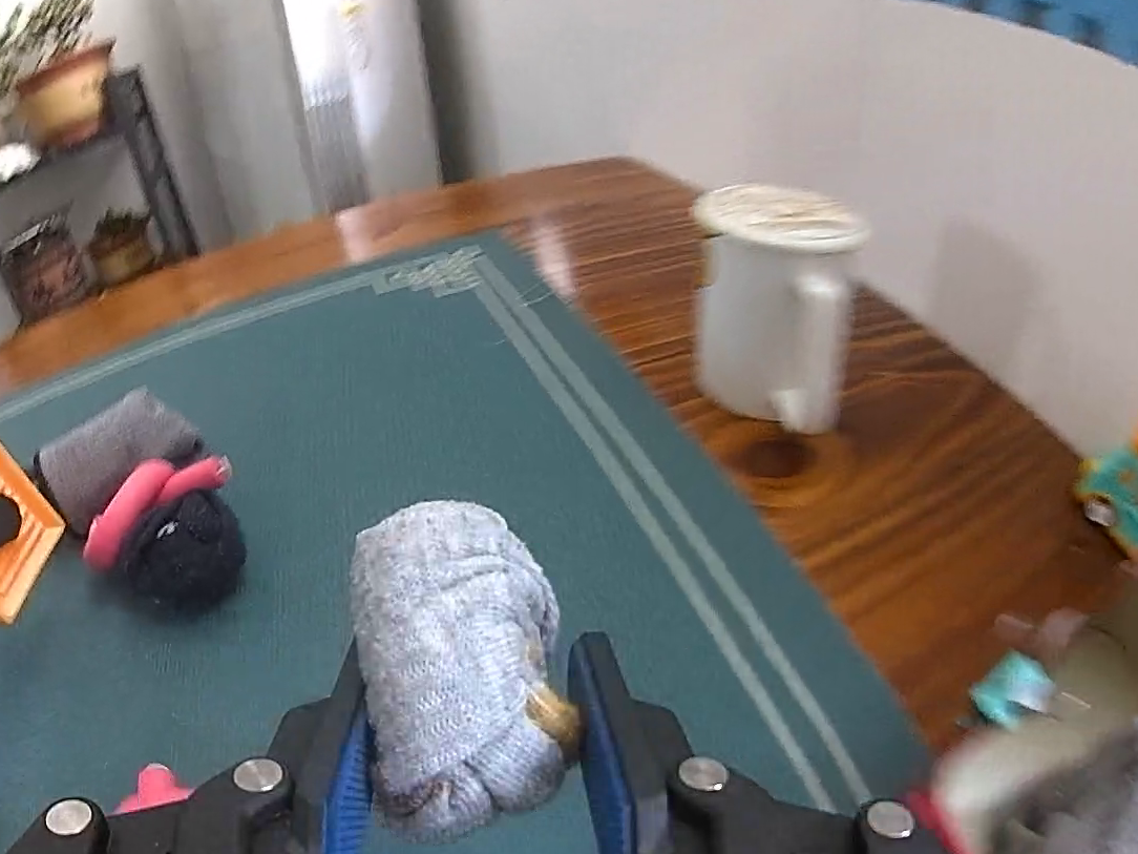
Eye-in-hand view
(1) Jaw opening for the grey glove @ (x=451, y=606)?
Solution: roughly 30 mm
(2) Camera-to-white mug range?
Solution: Approximately 266 mm.
